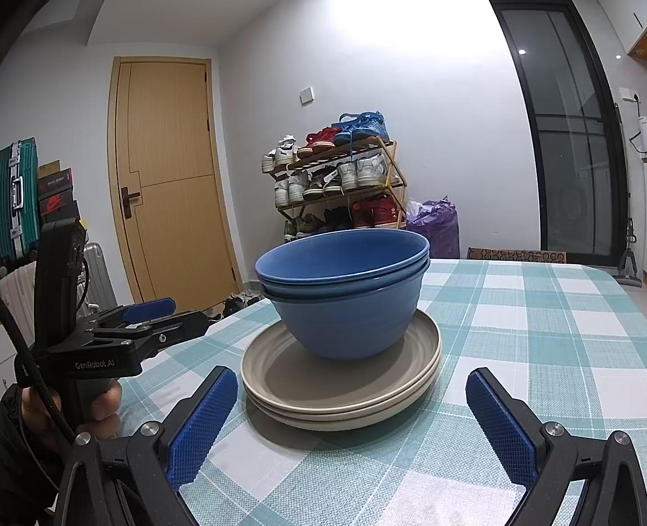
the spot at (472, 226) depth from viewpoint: 118 cm.
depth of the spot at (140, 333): 14 cm.
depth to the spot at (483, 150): 105 cm.
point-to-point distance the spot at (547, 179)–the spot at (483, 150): 79 cm.
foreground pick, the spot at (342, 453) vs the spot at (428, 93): The spot at (342, 453).
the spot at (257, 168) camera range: 197 cm.
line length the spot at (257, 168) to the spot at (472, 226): 153 cm.
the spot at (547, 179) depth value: 134 cm.
